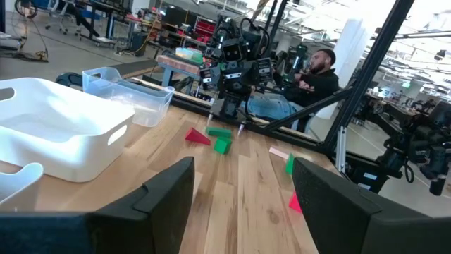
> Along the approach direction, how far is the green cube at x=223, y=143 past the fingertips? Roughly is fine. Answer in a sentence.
For the fingertips to be even with the green cube at x=223, y=143, the arm must advance 0.41 metres.
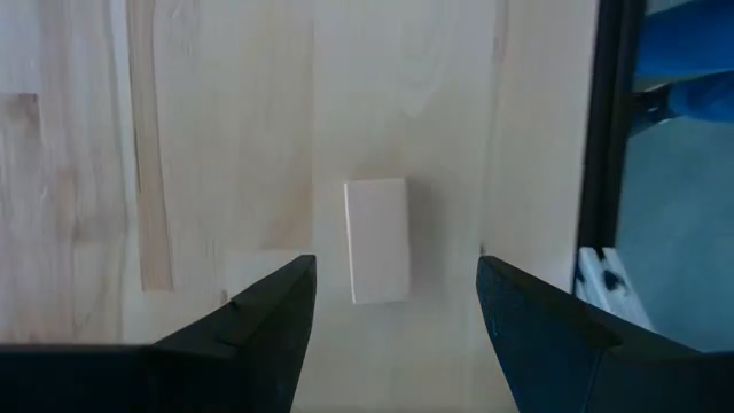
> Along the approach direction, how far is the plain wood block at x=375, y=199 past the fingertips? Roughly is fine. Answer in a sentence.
For the fingertips to be even with the plain wood block at x=375, y=199, the arm must advance 0.08 metres.
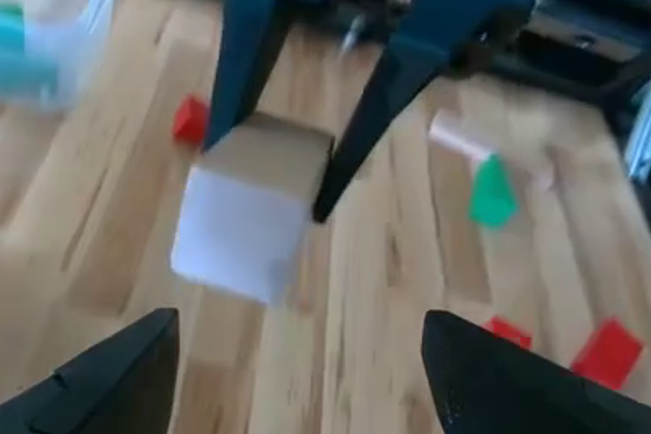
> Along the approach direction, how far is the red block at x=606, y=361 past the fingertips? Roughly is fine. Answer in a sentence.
For the fingertips to be even with the red block at x=606, y=361, the arm must advance 0.24 metres.
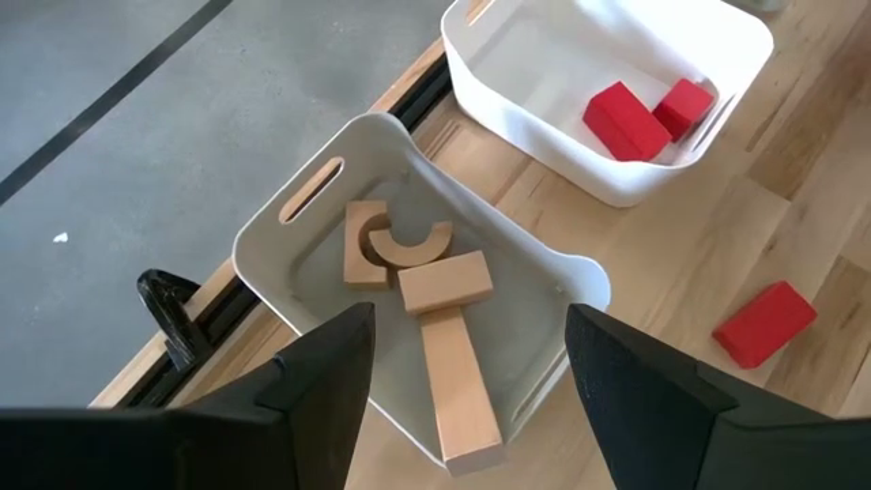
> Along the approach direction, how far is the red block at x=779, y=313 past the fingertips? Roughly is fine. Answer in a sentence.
For the fingertips to be even with the red block at x=779, y=313, the arm must advance 0.17 metres.
